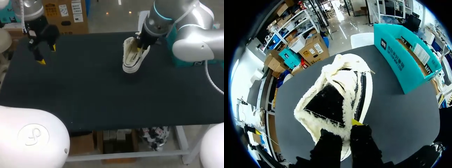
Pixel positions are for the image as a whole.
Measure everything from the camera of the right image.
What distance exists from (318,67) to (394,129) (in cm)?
50.2

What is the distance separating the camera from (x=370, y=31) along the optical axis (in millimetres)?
1718

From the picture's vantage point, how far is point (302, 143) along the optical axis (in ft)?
0.87

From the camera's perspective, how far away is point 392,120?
8.58 inches

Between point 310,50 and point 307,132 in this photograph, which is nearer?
point 307,132

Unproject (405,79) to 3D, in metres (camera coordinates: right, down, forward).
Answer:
(0.228, -0.035, 0.207)

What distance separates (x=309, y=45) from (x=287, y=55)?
49.9 centimetres

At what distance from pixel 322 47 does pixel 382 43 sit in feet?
4.32

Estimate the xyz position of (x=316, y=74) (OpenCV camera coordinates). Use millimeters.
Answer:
(-163, -83, 399)

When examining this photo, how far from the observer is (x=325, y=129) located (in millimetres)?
67

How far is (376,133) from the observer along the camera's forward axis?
8.56 inches

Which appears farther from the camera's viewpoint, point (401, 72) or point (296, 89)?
point (296, 89)

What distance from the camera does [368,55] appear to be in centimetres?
35.5

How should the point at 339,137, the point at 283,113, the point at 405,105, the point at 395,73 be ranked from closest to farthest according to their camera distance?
the point at 339,137 → the point at 405,105 → the point at 395,73 → the point at 283,113

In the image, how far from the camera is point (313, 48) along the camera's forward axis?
118.9 cm

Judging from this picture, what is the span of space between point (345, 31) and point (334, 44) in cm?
82.6

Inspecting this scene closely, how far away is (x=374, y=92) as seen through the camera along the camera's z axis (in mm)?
280

